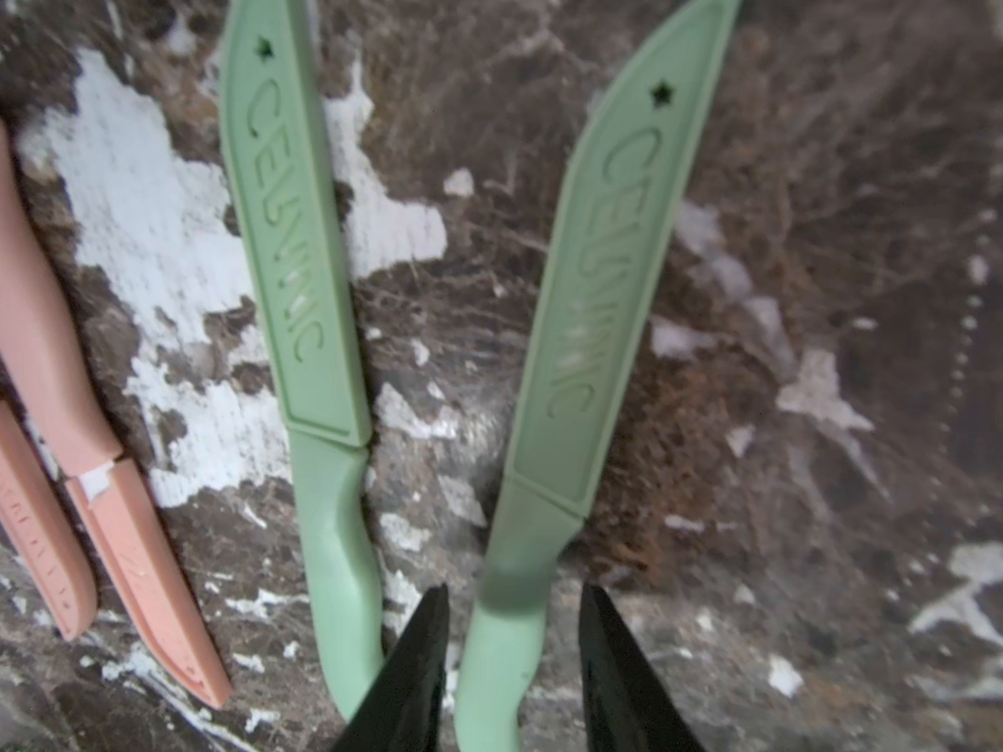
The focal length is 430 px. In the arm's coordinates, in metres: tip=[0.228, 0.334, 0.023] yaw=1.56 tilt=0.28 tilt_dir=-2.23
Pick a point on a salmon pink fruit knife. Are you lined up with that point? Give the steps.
Salmon pink fruit knife: at (91, 457)
Where the gripper would land: (516, 602)
Error right in the image: about -0.116 m
Error up in the image: about 0.021 m
Image right, in the arm's axes = (cos(yaw), sin(yaw)) = (cos(1.56), sin(1.56)) = (0.011, 1.000)
Image up, in the arm's axes = (-sin(yaw), cos(yaw)) = (-1.000, 0.011)
Move = error right * image right + error up * image up = -0.116 * (0.011, 1.000) + 0.021 * (-1.000, 0.011) = (-0.022, -0.116) m
Goal = tip + move = (0.228, 0.334) + (-0.022, -0.116) = (0.206, 0.218) m
Length of the move = sqrt((-0.022)^2 + (-0.116)^2) = 0.118 m
Lined up (within 0.02 m)? 0.118 >= 0.02, so no
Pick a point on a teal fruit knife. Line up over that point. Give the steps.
Teal fruit knife: at (633, 157)
Where the gripper would land: (516, 602)
Error right in the image: about 0.019 m
Error up in the image: about 0.086 m
Image right, in the arm's axes = (cos(yaw), sin(yaw)) = (cos(1.56), sin(1.56)) = (0.011, 1.000)
Image up, in the arm's axes = (-sin(yaw), cos(yaw)) = (-1.000, 0.011)
Move = error right * image right + error up * image up = 0.019 * (0.011, 1.000) + 0.086 * (-1.000, 0.011) = (-0.086, 0.020) m
Goal = tip + move = (0.228, 0.334) + (-0.086, 0.020) = (0.142, 0.354) m
Length of the move = sqrt((-0.086)^2 + 0.020^2) = 0.088 m
Already lined up (within 0.02 m)? 0.088 >= 0.02, so no
